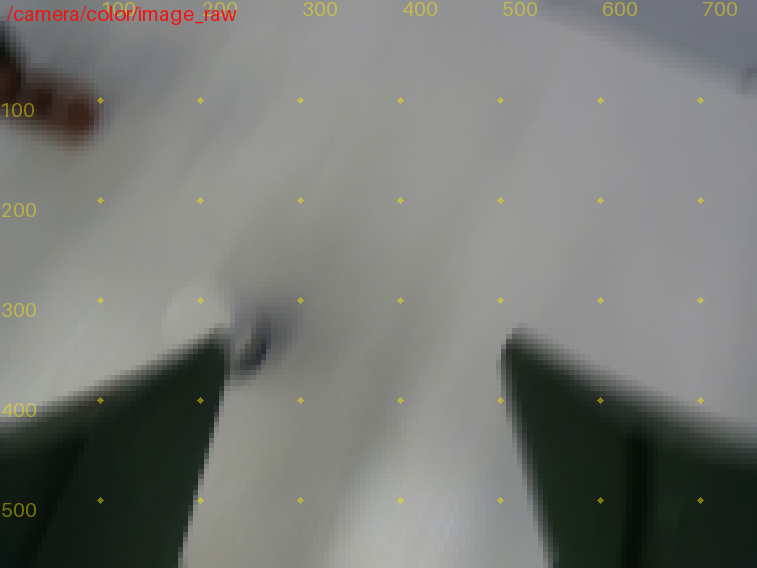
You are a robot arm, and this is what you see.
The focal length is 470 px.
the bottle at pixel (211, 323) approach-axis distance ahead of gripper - 73 mm
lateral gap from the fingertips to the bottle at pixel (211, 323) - 91 mm to the left
